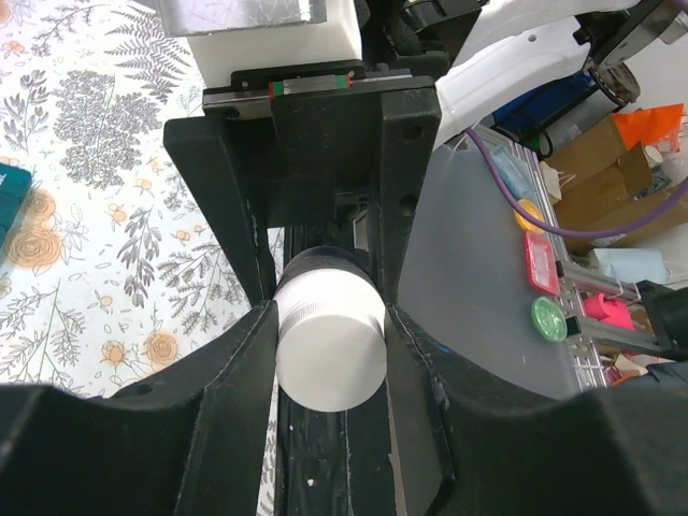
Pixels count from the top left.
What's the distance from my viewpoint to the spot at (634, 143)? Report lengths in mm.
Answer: 1940mm
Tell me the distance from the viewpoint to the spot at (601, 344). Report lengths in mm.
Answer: 743mm
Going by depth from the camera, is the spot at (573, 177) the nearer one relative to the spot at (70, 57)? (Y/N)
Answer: N
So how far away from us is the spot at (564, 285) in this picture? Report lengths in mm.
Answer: 752mm
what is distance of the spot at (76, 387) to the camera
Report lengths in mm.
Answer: 335mm
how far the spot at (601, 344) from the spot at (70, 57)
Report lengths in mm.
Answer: 898mm
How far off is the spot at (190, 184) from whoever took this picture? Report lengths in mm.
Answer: 159mm
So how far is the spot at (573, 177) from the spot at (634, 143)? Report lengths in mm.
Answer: 303mm
